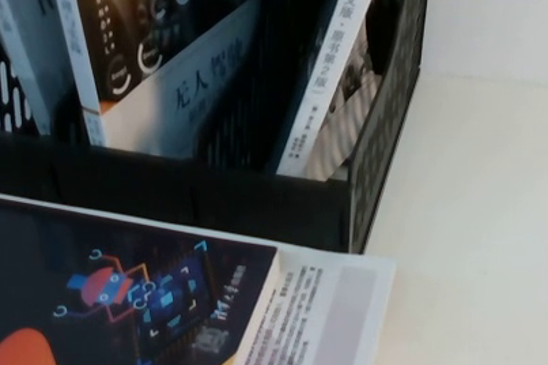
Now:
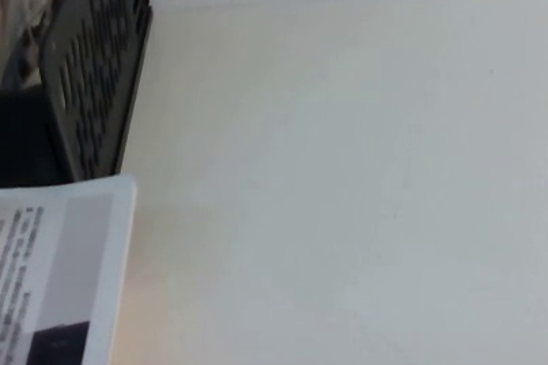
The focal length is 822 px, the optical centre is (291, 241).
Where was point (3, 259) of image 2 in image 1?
[290, 307]
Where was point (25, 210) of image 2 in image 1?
[309, 268]
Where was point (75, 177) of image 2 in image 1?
[350, 249]
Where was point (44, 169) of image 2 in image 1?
[329, 240]
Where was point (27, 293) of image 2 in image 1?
[306, 342]
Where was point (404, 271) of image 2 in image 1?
out of view
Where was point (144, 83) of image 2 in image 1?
[403, 145]
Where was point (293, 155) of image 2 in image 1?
[521, 249]
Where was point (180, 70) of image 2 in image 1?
[435, 138]
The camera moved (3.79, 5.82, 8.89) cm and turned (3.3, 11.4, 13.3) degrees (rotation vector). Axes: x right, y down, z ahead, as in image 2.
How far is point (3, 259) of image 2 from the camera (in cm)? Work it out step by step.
Same point in image 1: (290, 307)
Lens distortion: small
With the camera's turn undone = (290, 307) rotated by (-3.3, -11.4, -13.3) degrees = (147, 374)
Shift in x = 147 - 3 = 144 px
Pixels from centre = 147 - 291 = -144 px
Depth = (focal length * move right - pixels from centre * move ahead) / shift = (822 * 3.79 - (-144) * 8.89) / 144 = (3115.38 - (-1280.16)) / 144 = 4395.54 / 144 = 30.5 cm
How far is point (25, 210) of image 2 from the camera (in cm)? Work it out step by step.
Same point in image 1: (309, 268)
Lens distortion: small
With the camera's turn undone = (309, 268) rotated by (-3.3, -11.4, -13.3) degrees = (157, 330)
Shift in x = 157 - 25 = 132 px
Pixels from centre = 157 - 291 = -134 px
Depth = (focal length * move right - pixels from centre * move ahead) / shift = (822 * 3.79 - (-134) * 8.89) / 132 = (3115.38 - (-1191.26)) / 132 = 4306.64 / 132 = 32.6 cm
